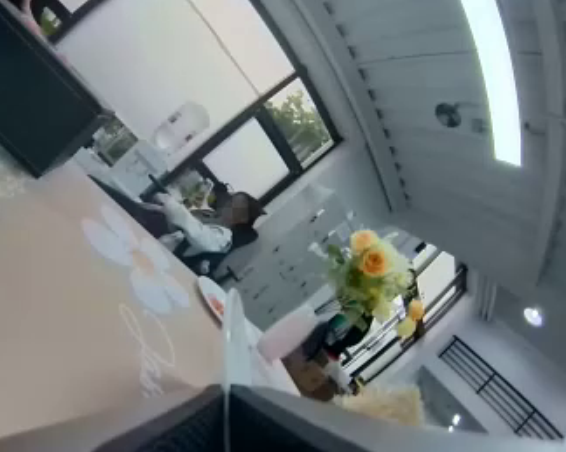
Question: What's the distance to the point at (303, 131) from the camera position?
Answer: approximately 2.884m

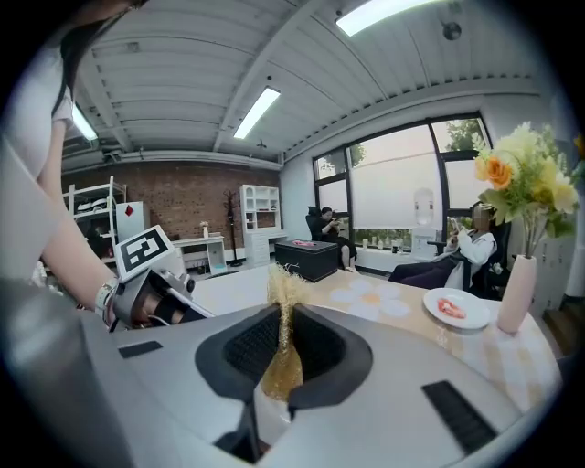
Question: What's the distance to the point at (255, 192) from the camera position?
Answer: approximately 3.326m

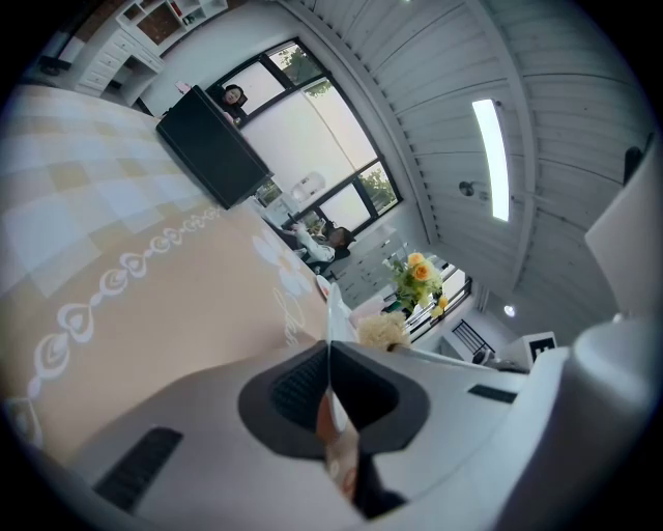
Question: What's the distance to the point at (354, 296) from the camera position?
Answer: approximately 2.609m

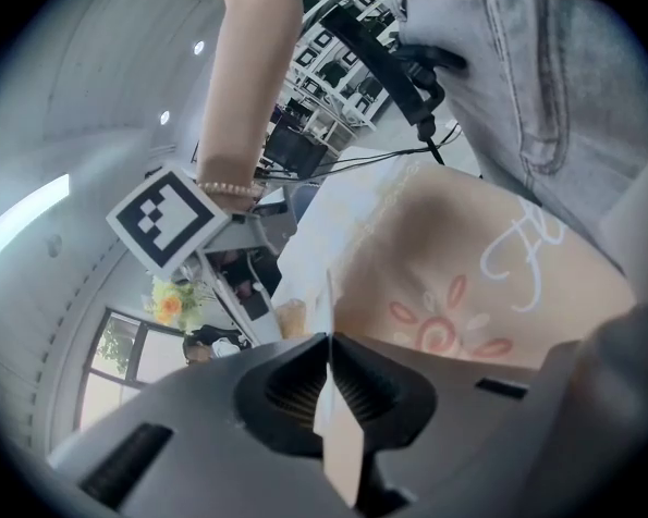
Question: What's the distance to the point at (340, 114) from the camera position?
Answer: approximately 1.834m

